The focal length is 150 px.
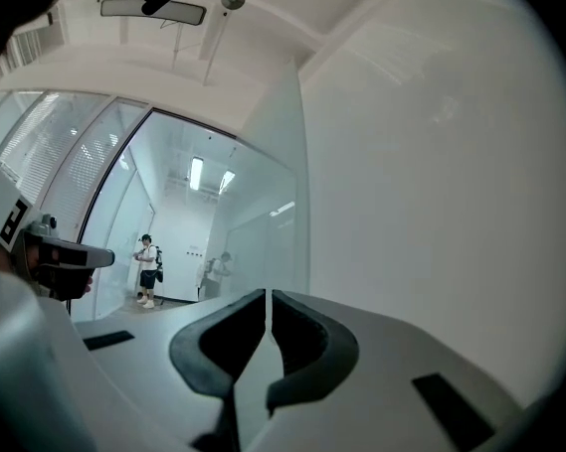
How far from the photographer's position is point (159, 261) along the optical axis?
261.6 centimetres

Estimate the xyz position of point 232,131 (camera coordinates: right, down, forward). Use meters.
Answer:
(-0.500, -0.946, 1.286)

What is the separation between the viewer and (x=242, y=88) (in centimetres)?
153.6

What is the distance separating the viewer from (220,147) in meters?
3.03

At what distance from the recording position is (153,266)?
2.47 meters

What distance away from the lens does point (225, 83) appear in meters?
1.39

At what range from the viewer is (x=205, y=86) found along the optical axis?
120.2cm

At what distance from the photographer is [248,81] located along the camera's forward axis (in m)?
1.65

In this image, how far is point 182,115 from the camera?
1.02 m

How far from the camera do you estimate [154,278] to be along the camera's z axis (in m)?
2.50
